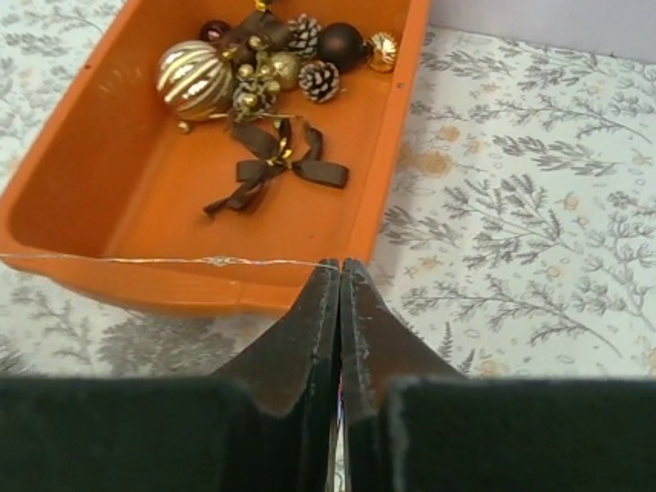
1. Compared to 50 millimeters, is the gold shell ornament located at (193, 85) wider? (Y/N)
Y
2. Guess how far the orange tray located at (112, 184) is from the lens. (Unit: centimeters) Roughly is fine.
Around 53 centimeters
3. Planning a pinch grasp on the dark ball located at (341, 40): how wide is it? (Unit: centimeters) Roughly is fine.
Around 5 centimeters
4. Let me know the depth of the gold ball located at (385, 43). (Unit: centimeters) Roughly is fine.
Around 59 centimeters
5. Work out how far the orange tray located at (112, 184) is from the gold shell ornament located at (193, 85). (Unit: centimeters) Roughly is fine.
Around 11 centimeters
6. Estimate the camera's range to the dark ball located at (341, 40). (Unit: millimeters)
Around 583 millimeters
